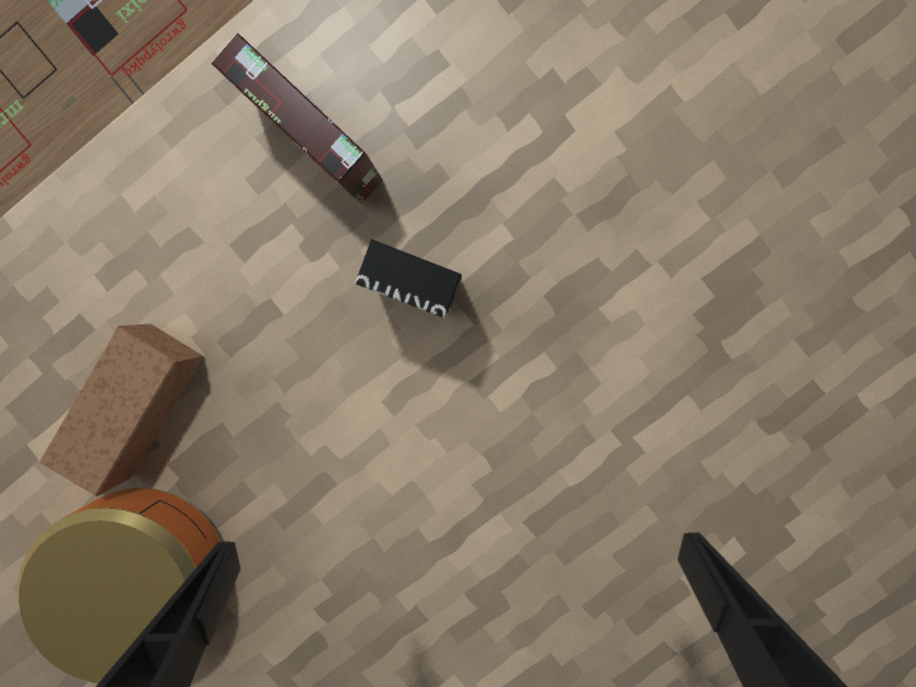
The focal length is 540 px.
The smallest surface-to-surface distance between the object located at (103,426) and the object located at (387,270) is 9.3 centimeters.
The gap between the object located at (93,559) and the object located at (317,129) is 17.3 centimeters.
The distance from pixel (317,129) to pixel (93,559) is 21.3 centimeters.
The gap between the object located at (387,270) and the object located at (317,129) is 2.7 centimeters.
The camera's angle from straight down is 4°.
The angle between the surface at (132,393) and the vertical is 90°.
